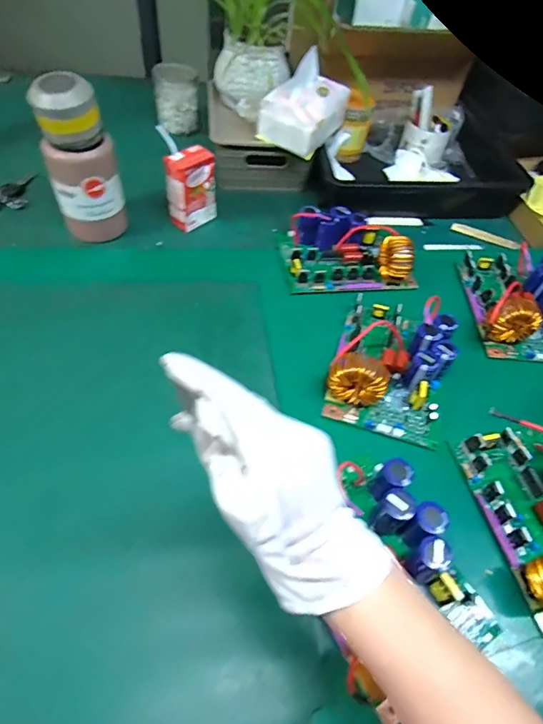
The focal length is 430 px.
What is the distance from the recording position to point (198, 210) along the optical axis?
0.68 metres

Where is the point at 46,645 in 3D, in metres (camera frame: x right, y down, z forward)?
(-0.193, 0.243, 0.370)

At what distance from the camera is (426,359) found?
0.49 metres

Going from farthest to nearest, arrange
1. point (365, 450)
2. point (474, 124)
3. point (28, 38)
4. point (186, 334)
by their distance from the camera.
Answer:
point (28, 38) → point (474, 124) → point (186, 334) → point (365, 450)

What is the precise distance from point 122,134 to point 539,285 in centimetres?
73.4

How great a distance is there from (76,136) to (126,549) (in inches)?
19.25

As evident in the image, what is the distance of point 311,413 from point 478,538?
21.2 cm

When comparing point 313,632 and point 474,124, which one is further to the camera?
point 474,124

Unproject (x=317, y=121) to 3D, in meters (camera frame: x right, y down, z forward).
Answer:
(0.070, -0.366, 0.657)

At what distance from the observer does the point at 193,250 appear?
2.180ft

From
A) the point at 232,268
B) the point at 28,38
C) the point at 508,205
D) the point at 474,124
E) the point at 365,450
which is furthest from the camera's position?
the point at 28,38

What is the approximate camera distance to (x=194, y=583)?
409 mm

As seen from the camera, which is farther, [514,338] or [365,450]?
[514,338]

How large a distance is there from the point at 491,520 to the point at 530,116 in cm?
76.9

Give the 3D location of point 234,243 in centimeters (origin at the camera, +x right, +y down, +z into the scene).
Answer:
(-5.8, -18.7, 67.8)

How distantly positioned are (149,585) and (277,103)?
0.67 meters

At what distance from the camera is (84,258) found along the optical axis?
594mm

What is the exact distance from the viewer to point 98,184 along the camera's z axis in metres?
0.58

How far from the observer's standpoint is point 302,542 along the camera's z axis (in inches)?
9.30

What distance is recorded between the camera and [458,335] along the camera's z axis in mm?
601

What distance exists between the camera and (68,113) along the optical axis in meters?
0.52

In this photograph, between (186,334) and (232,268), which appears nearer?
(186,334)

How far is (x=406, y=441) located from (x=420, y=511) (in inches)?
4.19
